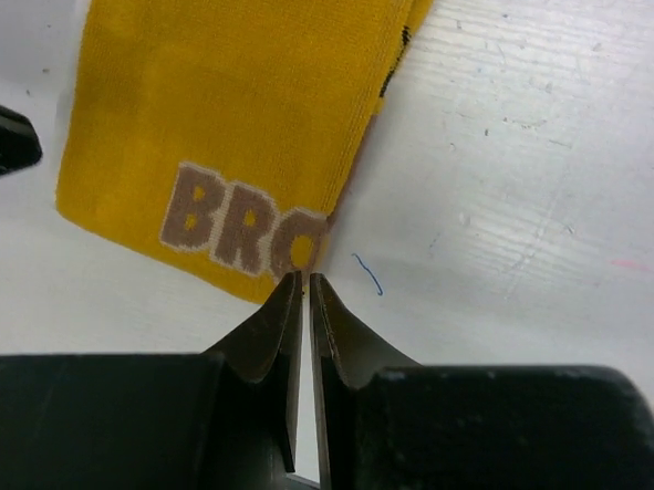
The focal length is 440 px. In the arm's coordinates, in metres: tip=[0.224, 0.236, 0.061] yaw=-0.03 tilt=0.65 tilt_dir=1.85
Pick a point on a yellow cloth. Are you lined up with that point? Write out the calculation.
Yellow cloth: pixel (231, 80)
Going straight down, the gripper lands at: (331, 242)
Gap right in the image ≈ -0.039 m
Gap up in the image ≈ 0.069 m
Image right, in the arm's axes = (cos(yaw), sin(yaw)) = (cos(-0.03), sin(-0.03)) = (1.000, -0.030)
Image up, in the arm's axes = (-sin(yaw), cos(yaw)) = (0.030, 1.000)
Move = gap right × image right + gap up × image up = -0.039 × (1.000, -0.030) + 0.069 × (0.030, 1.000) = (-0.037, 0.070) m
Target = tip + move = (0.224, 0.236) + (-0.037, 0.070) = (0.187, 0.306) m
Distance to move = √((-0.037)² + 0.070²) = 0.079 m
Lined up (within 0.02 m)? 0.079 ≥ 0.02, so no
